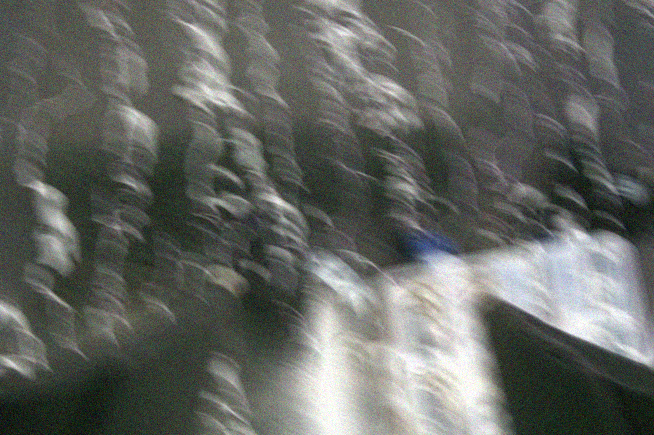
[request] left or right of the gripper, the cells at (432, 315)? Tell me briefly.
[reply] Right, that's it.
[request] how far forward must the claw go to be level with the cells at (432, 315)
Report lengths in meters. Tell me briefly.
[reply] Close to 0.097 metres.
